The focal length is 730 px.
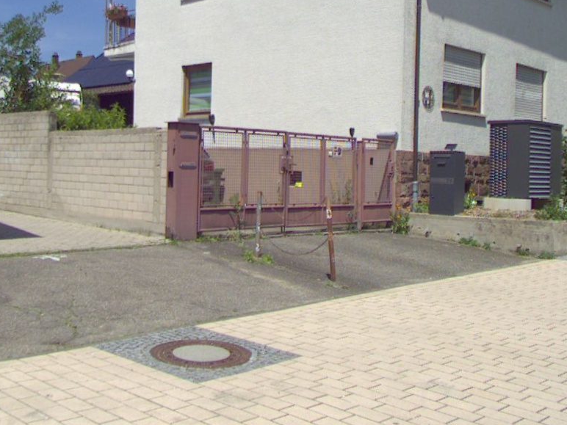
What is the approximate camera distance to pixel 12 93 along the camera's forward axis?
1596cm

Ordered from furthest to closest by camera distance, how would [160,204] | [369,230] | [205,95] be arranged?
[205,95], [369,230], [160,204]

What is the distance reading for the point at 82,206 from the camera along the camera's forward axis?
11.9m

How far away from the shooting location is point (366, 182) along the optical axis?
14664 millimetres

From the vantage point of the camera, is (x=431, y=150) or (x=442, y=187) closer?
(x=442, y=187)

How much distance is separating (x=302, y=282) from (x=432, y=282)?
173cm

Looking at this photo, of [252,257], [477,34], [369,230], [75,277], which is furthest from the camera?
[477,34]

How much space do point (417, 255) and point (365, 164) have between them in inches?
104

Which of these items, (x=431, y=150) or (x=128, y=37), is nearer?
(x=431, y=150)

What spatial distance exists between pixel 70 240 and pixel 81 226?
190 cm

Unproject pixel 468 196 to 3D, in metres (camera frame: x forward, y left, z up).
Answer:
(14.91, -3.55, 0.33)

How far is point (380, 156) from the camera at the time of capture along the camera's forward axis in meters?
14.5

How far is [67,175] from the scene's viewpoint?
12104 mm

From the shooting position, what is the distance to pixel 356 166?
13.3 m

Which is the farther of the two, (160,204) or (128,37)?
(128,37)

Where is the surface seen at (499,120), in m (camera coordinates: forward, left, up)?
(14.44, -4.03, 1.71)

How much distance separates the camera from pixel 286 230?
476 inches

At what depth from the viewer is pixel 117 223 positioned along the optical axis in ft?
36.8

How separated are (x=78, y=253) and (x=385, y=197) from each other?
7396mm

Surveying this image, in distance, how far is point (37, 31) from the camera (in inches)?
616

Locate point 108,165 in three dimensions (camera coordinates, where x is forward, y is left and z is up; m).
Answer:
(11.33, 2.80, 0.71)

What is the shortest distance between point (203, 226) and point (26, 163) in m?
4.52

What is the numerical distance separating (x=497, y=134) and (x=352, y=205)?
558 centimetres
